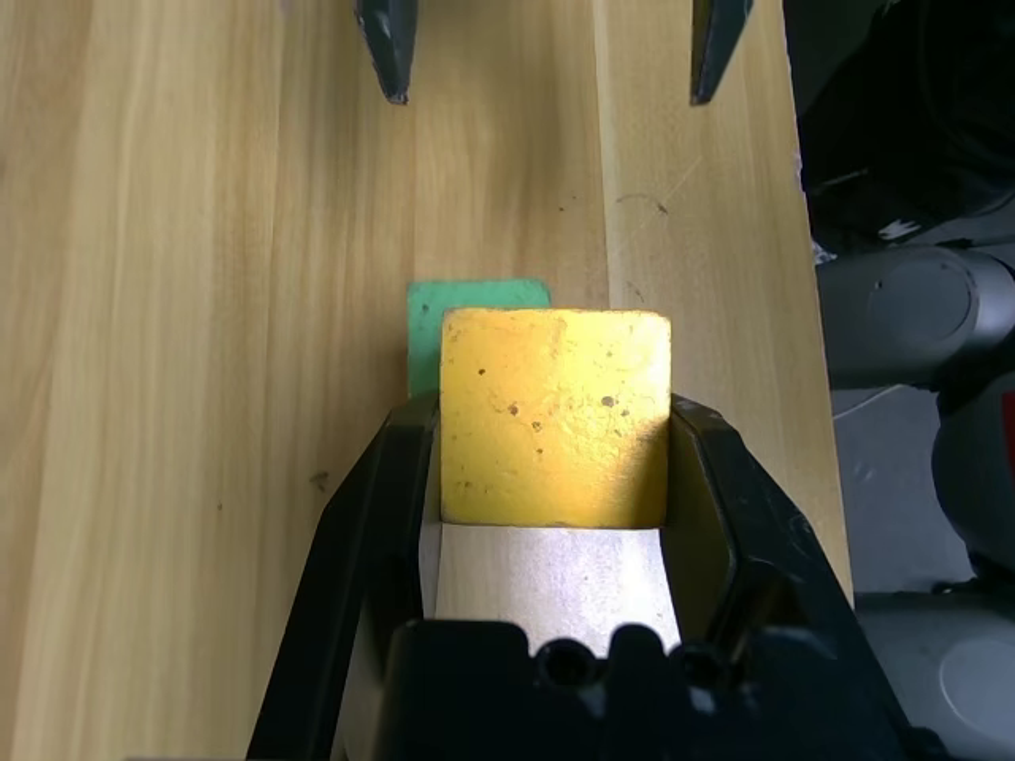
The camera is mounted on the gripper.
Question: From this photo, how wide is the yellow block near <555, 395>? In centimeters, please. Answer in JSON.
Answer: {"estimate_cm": 3.9}

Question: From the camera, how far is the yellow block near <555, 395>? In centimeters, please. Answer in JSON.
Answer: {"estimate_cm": 10.7}

